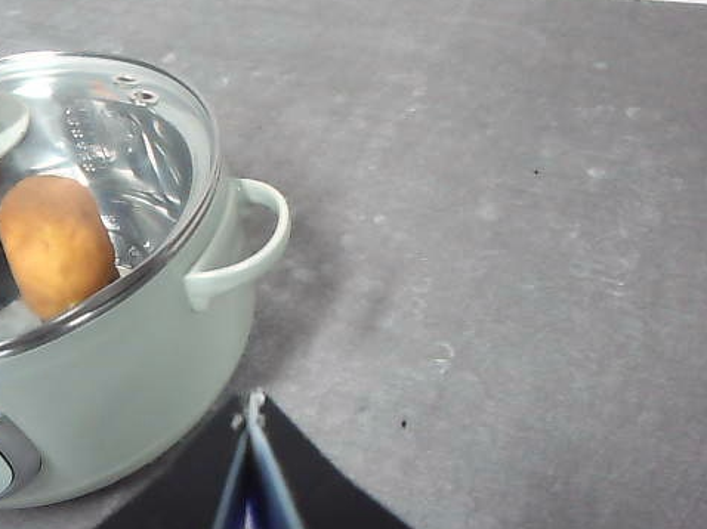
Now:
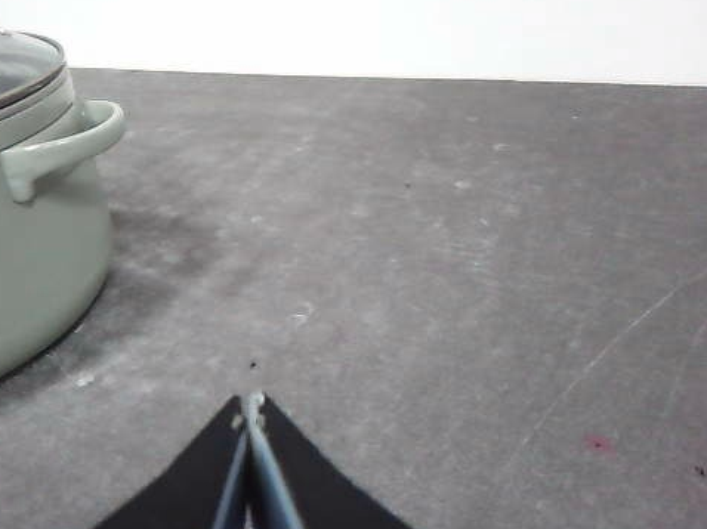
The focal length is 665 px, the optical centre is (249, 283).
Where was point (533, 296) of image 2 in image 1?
[678, 344]
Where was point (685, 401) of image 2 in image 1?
out of view
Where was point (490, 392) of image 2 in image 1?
[639, 471]
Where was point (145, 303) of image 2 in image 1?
[286, 338]
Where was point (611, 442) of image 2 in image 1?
out of view
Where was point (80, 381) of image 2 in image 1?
hidden
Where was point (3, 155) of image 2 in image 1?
[186, 280]
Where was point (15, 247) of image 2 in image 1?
[194, 348]
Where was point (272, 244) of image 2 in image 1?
[401, 257]
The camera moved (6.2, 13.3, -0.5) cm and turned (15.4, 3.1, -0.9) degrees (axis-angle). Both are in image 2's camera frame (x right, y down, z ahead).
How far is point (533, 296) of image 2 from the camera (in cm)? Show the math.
Match in image 1: (678, 344)
Lens distortion: small
Corrected for the turn = (678, 344) rotated by (-15.4, -3.1, 0.9) degrees = (651, 535)
Shift in y = 535 - 296 = 239 px
Pixels from centre = 535 - 283 = 252 px
Depth = (focal length * move down - pixels from centre * move ahead) / shift = (665 * 13.3 - 252 * (-0.5)) / 239 = (8844.5 - (-126)) / 239 = 8970.5 / 239 = 37.5 cm
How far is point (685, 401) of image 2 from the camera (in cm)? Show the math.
Match in image 1: out of view, so can't triangulate
Depth: about 29.7 cm
